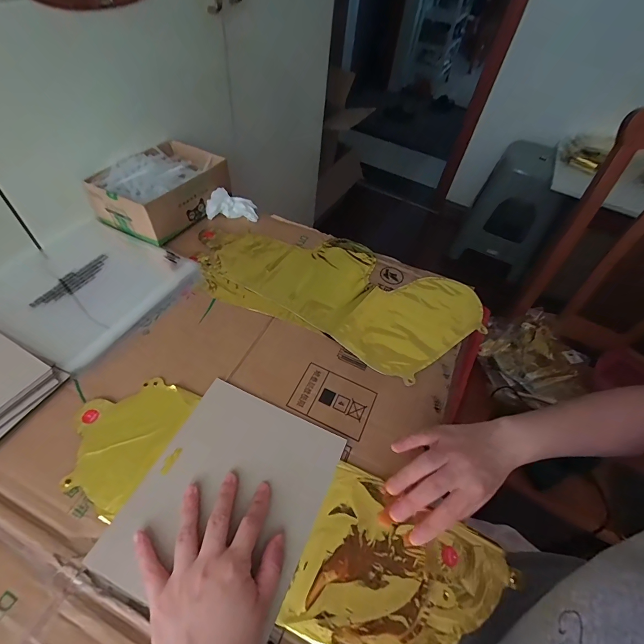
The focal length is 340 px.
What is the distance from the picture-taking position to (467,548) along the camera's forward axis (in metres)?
0.321

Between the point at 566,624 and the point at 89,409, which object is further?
the point at 89,409

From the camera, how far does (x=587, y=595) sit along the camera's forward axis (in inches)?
9.72

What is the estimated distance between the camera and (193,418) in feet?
1.200

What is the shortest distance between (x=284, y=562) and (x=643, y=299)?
1054 mm

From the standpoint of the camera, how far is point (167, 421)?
0.360 m

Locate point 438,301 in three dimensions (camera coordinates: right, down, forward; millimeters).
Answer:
(178, -32, 523)

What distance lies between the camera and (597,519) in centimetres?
67.8

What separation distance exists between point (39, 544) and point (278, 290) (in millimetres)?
357

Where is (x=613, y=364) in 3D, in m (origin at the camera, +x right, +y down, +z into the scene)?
(0.764, 0.113, 0.897)

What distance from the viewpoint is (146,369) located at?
0.400m

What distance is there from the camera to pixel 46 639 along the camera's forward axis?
256 millimetres

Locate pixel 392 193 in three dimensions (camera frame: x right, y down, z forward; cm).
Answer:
(49.7, -91.0, 241.7)

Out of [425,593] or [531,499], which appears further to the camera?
[531,499]

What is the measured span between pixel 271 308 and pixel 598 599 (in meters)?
0.412

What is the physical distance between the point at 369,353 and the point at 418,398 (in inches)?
3.19

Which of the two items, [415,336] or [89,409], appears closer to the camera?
[89,409]

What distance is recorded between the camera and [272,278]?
0.506 metres

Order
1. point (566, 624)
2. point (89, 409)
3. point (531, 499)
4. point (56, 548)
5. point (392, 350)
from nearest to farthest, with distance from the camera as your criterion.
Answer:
point (566, 624) < point (56, 548) < point (89, 409) < point (392, 350) < point (531, 499)

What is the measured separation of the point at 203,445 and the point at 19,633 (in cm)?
17.8

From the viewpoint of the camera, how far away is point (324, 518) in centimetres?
32.7

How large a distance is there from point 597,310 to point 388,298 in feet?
2.545

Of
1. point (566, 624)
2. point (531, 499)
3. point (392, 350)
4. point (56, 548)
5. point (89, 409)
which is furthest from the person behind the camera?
point (531, 499)
